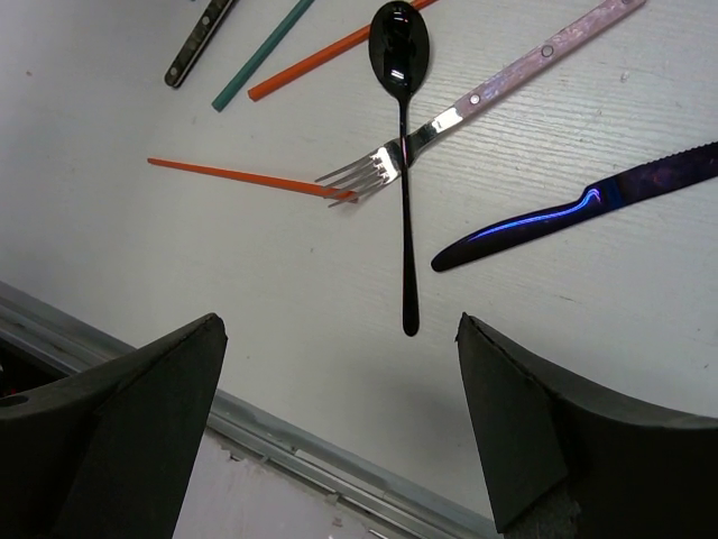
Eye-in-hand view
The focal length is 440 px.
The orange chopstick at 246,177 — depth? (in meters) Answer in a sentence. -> Seen from the camera, the orange chopstick at 246,177 lies at a depth of 0.332 m.
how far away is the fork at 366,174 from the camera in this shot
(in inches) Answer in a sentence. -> The distance from the camera to the fork at 366,174 is 11.7 in.
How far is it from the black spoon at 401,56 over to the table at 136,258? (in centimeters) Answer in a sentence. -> Taking depth into account, the black spoon at 401,56 and the table at 136,258 are 27.4 cm apart.
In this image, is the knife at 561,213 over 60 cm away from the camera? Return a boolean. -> false
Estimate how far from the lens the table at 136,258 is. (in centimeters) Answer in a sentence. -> Relative to the camera, the table at 136,258 sits at a depth of 38.0 cm.
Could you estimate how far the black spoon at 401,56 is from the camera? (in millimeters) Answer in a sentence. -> Measured from the camera, the black spoon at 401,56 is 269 mm away.
